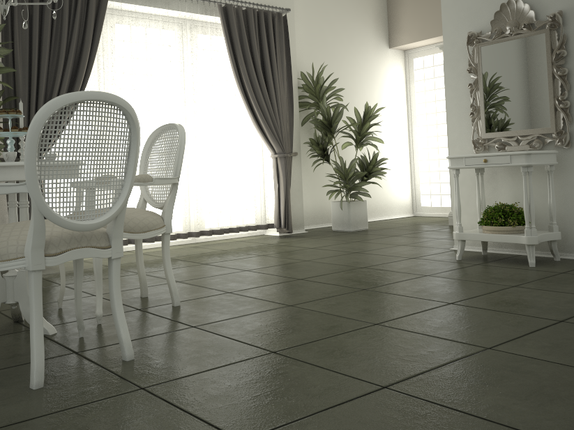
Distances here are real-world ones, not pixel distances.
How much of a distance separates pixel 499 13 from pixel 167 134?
2.93 m

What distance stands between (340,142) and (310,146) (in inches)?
34.5

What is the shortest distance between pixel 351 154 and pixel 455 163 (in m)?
3.77

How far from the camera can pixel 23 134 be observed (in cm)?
303

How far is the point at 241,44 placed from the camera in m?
6.62

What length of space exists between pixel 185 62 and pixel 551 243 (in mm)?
3923

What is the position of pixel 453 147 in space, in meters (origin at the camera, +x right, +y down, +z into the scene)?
(1.45, -0.59, 5.37)

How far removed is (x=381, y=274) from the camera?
4328 millimetres

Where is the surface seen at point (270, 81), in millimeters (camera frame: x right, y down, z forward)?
(-187, -1496, 6815)

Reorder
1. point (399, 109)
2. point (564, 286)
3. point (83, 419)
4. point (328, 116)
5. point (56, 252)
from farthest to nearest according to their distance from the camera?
point (399, 109) → point (328, 116) → point (564, 286) → point (56, 252) → point (83, 419)

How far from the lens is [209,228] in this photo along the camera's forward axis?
258 inches

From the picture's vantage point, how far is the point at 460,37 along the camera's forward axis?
17.1 feet

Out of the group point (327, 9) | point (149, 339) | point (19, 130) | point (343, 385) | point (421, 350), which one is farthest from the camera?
point (327, 9)

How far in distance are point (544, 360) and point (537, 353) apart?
86 millimetres

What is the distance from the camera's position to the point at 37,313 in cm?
225

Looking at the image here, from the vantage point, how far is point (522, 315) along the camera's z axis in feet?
9.92

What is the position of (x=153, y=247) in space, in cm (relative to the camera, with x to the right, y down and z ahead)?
(-141, 33, 651)

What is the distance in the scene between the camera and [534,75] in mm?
4683

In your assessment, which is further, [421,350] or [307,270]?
[307,270]

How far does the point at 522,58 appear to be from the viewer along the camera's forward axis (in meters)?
4.74

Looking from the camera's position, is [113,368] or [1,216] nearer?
[113,368]

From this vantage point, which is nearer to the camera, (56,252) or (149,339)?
(56,252)

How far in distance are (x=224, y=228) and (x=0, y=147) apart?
2.65 meters
